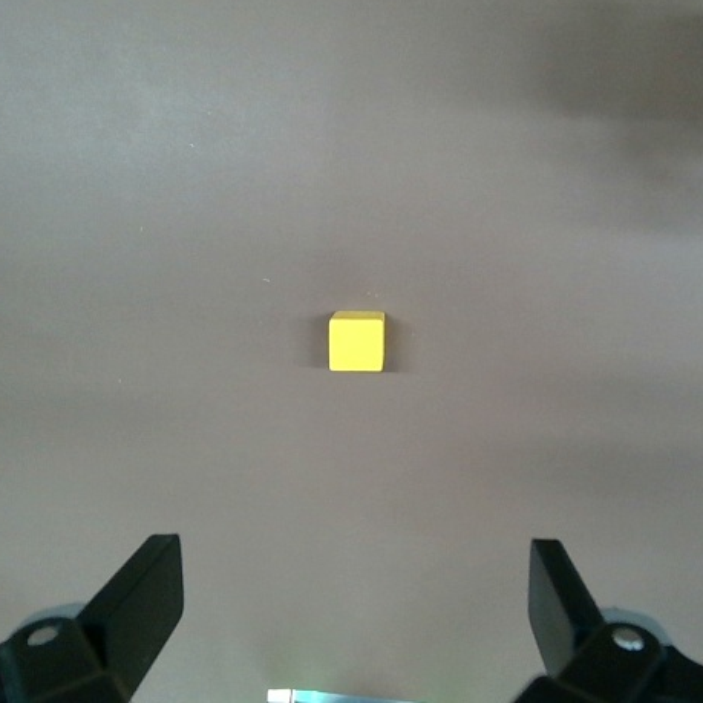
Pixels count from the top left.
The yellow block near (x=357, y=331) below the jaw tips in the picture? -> No
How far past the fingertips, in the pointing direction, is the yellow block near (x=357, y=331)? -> Around 385 mm
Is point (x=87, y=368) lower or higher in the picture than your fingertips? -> Higher
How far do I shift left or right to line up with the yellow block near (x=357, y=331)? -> 25 mm left
